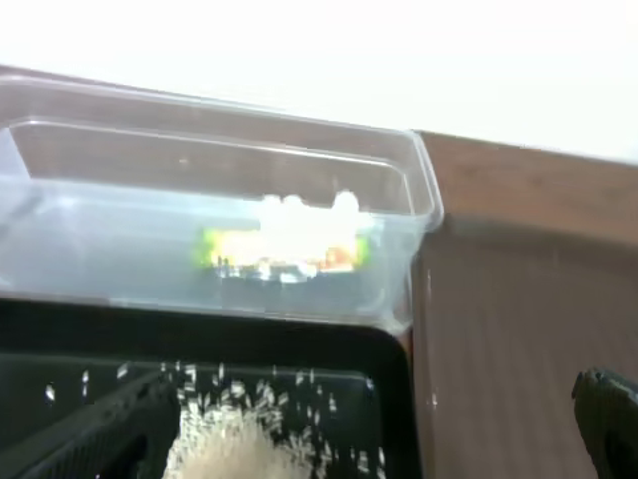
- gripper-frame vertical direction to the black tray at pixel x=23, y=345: Down.
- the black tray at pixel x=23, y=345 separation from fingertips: 0.26 metres.
